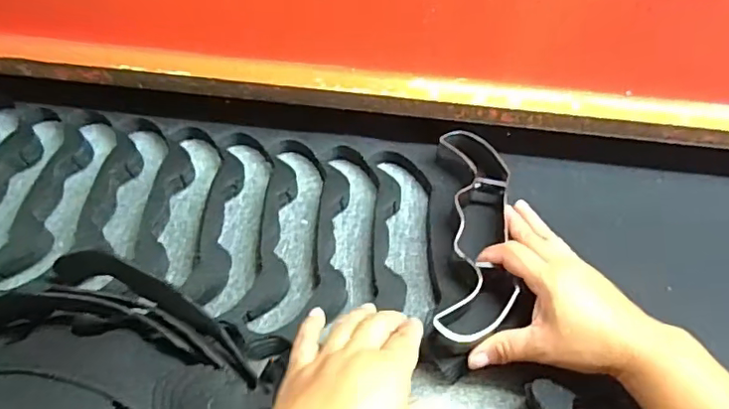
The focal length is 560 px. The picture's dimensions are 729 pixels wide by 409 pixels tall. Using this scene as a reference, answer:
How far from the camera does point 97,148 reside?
587mm

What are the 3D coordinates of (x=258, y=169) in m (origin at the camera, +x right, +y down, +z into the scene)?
(-0.110, -0.037, 0.581)

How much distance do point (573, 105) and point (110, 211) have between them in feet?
1.477

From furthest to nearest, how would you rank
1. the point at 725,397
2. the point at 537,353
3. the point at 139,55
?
the point at 139,55 > the point at 537,353 > the point at 725,397

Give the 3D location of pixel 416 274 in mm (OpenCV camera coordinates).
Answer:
(48, 64, 512)

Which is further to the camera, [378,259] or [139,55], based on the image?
[139,55]

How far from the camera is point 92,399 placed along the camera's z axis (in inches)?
14.00

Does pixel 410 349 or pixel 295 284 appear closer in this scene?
pixel 410 349

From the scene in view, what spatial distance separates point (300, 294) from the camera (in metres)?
0.496

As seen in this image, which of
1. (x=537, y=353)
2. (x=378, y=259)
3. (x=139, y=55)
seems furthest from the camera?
(x=139, y=55)

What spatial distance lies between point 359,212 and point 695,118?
32.2cm

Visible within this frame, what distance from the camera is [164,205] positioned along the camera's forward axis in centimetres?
53.0

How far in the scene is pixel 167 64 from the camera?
0.534m

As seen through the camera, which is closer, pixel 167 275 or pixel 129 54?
pixel 167 275

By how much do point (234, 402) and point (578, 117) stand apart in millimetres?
384

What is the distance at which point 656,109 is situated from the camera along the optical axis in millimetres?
515

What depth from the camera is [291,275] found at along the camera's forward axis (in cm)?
50.6

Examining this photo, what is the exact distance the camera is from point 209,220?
0.509m

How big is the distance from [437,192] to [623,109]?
0.613ft

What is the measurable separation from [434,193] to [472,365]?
17.1cm

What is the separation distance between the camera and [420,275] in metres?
0.510

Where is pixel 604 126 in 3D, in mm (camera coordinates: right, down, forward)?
(225, -73, 525)

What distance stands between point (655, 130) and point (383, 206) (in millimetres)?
262
